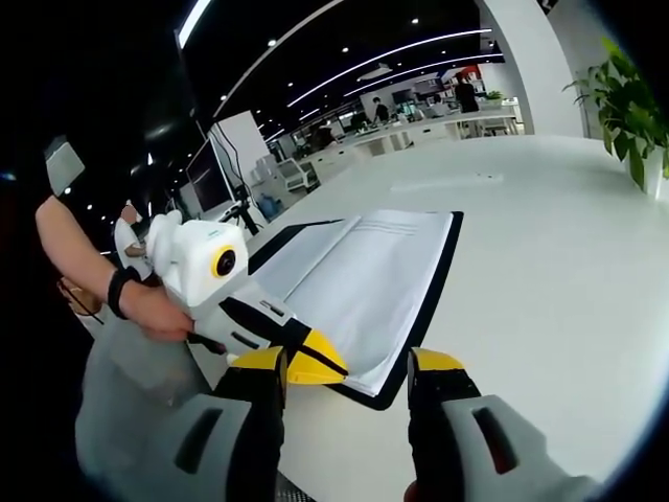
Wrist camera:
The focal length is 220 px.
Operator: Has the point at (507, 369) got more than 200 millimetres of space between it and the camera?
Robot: No.
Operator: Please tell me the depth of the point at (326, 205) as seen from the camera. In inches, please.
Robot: I'd say 25.7 inches.
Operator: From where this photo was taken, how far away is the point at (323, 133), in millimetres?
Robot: Depth: 4530 millimetres.
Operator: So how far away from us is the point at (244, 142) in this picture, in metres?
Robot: Maybe 3.877 metres.
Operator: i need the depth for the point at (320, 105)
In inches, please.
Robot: It's 183.1 inches away.
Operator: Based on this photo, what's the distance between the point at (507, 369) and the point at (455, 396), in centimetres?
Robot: About 10.5 centimetres apart.
